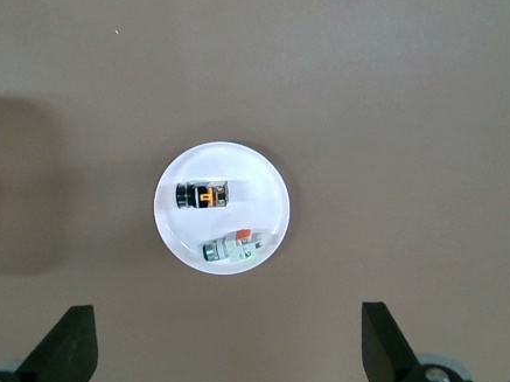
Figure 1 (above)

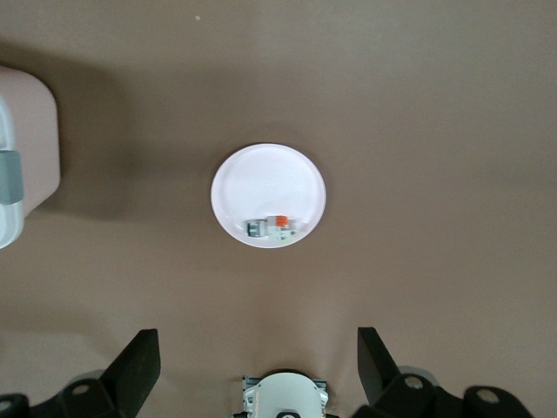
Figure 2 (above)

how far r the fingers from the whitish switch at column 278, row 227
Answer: approx. 38.7 centimeters
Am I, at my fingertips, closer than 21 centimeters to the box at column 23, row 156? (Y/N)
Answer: N
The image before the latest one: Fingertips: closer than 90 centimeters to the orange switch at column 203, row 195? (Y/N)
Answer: Y
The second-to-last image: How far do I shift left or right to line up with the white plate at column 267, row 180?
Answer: right: 2.8 centimeters
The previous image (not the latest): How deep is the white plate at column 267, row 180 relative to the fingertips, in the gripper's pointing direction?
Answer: approx. 44.7 centimeters
